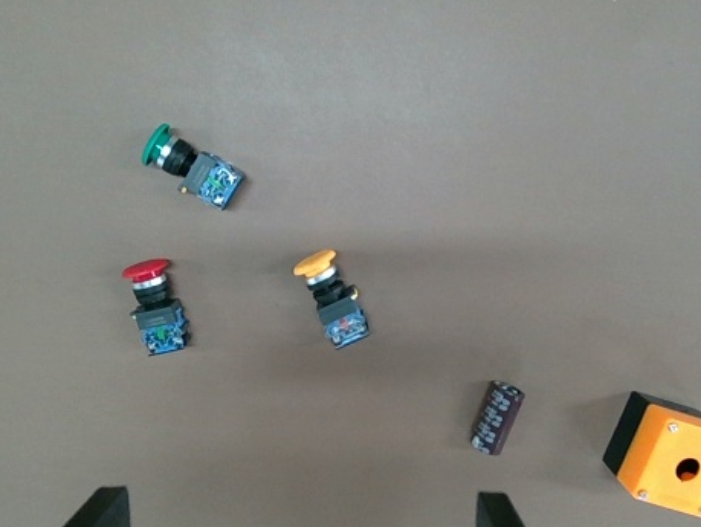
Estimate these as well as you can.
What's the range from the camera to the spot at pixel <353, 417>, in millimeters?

I'd estimate 541 millimeters.

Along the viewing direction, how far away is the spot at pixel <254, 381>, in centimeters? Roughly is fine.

53 centimeters.

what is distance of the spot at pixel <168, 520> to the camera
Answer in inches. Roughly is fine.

Looks like 22 inches.

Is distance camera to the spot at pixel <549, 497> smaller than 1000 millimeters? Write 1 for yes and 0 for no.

1

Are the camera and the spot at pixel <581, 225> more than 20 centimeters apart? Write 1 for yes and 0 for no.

1

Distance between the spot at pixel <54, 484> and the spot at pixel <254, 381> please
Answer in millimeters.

About 221 millimeters.

